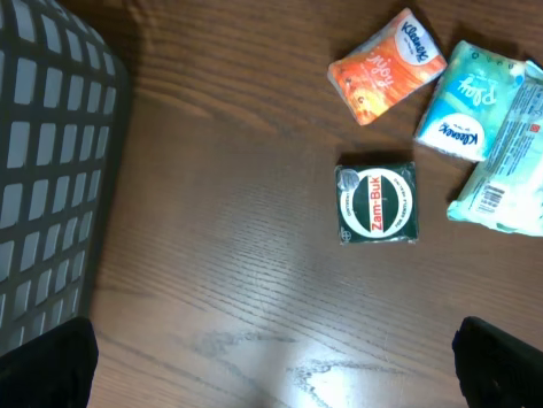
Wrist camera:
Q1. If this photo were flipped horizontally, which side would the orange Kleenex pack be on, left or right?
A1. left

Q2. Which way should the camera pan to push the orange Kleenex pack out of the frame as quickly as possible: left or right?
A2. left

